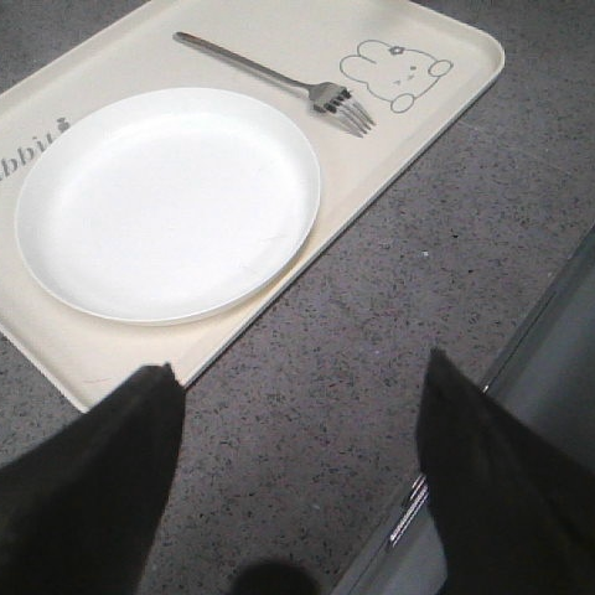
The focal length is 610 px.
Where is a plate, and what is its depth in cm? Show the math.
Position in the image: (166, 207)
Edge pixels: (17, 244), (319, 168)
Size in the image = √((319 − 17)² + (244 − 168)²) = 311 px
Real size ≈ 18.4 cm
Depth = focal length × real size ÷ size in the image = 610 × 18.4 ÷ 311 = 36.1 cm
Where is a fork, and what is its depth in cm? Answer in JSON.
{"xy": [331, 98], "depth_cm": 42.0}
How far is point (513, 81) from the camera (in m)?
0.431
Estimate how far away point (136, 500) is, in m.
0.096
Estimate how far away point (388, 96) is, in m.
0.431
